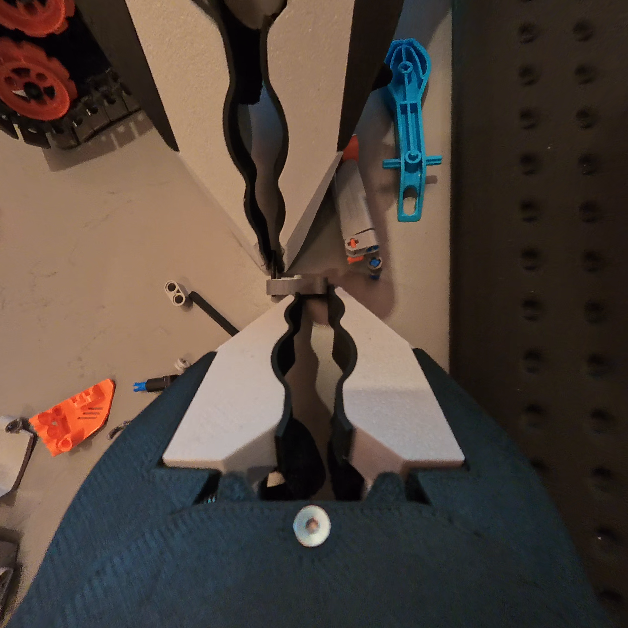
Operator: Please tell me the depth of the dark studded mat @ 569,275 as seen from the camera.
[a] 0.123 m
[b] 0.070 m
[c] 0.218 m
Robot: [a]
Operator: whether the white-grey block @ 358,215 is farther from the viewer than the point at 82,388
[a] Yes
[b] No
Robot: [b]
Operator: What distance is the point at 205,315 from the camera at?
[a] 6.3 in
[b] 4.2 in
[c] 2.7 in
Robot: [a]
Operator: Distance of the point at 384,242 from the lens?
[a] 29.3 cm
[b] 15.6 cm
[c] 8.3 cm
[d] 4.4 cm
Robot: [b]
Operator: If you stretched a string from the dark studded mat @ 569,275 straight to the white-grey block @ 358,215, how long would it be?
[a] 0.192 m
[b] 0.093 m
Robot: [b]
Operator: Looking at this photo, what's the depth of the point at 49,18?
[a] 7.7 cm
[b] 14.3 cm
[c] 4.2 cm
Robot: [b]
